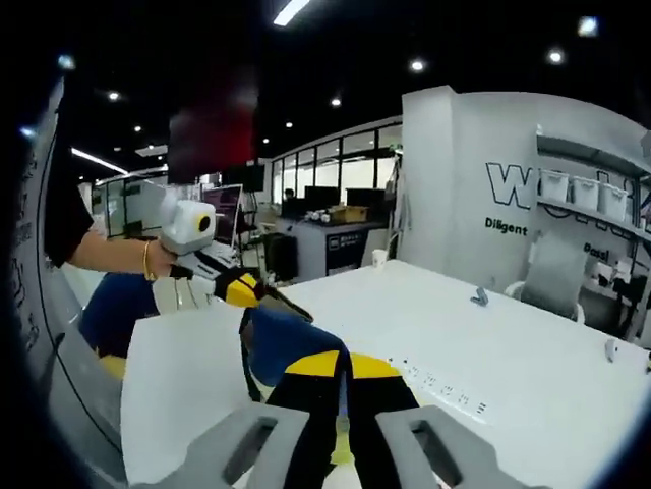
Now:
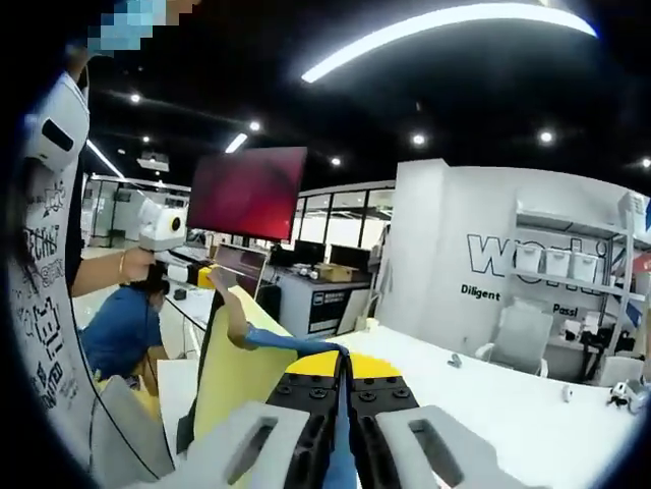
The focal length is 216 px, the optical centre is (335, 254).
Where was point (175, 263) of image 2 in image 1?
moved
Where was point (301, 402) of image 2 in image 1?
on the gripper
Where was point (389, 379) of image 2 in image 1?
on the gripper
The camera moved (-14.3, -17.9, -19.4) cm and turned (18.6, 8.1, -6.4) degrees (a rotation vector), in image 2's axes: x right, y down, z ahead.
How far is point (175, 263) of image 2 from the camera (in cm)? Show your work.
Match in image 1: it moved, so can't triangulate
Estimated depth ≈ 25.6 cm
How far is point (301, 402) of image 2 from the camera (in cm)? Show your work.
Match in image 1: it moves with the camera, so can't triangulate
Estimated depth ≈ 6.1 cm
